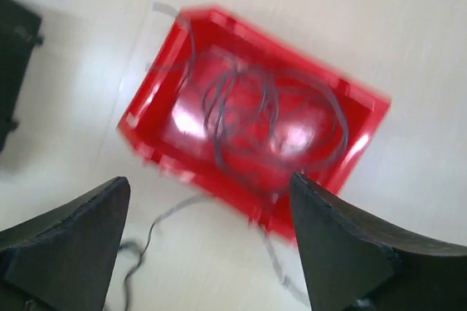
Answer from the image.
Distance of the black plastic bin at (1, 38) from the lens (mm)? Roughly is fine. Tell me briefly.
Somewhere near 270mm.
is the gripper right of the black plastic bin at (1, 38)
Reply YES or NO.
YES
